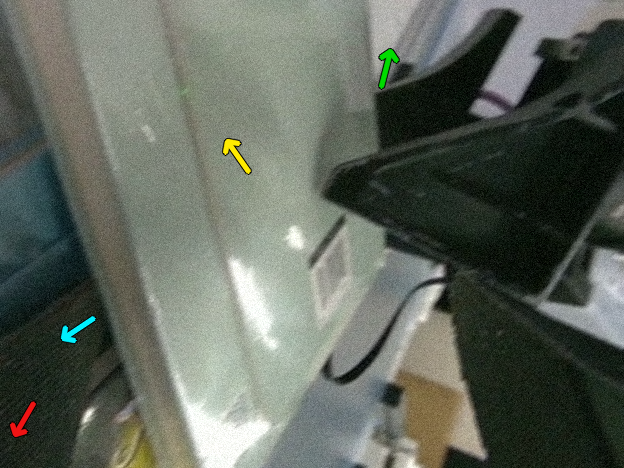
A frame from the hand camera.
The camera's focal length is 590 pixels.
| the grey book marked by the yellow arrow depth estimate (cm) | 14.8 |
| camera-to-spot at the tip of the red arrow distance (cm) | 9.4 |
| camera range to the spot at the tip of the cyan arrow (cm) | 11.4 |
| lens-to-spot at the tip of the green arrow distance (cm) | 39.4 |
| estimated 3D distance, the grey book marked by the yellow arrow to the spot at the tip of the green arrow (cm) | 27.6 |
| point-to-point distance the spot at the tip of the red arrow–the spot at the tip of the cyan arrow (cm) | 2.3 |
